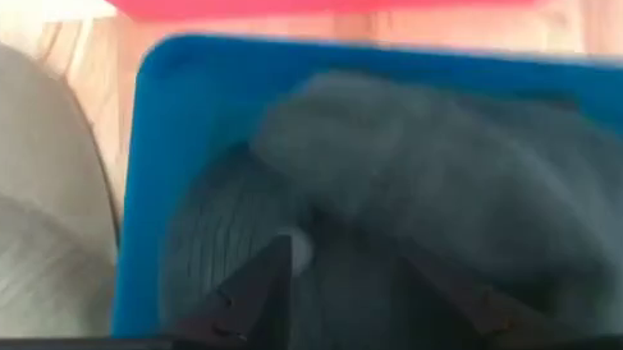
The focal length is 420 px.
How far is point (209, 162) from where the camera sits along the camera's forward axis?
0.188m

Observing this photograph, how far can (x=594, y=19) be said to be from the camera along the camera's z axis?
22.0 centimetres

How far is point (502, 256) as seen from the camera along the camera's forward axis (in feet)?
0.448

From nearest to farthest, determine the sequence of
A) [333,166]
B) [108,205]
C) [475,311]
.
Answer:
1. [475,311]
2. [333,166]
3. [108,205]

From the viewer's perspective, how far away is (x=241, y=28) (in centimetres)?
22.3

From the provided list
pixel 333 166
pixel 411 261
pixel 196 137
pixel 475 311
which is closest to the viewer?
pixel 475 311

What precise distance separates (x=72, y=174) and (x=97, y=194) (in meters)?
0.016

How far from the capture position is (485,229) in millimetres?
137

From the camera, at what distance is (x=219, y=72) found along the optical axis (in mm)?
177

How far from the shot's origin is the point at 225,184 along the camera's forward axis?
171mm

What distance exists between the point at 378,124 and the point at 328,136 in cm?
1.8

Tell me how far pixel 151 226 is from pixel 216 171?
35 millimetres

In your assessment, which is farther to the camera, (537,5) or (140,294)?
(537,5)

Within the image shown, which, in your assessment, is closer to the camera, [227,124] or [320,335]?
[320,335]

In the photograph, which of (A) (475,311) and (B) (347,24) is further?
(B) (347,24)

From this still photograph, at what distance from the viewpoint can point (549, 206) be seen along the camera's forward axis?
0.135 meters

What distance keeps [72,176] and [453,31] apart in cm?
21.1

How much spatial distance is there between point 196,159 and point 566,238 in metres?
0.147

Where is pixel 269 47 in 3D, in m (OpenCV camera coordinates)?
(-0.016, -0.048, 0.158)

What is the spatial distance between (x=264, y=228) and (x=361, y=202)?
0.046m

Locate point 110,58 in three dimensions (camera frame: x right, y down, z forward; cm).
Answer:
(-11.0, -6.4, 22.4)

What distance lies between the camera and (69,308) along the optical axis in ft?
0.569

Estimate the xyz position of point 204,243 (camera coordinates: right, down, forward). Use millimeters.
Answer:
(-44, 28, 167)
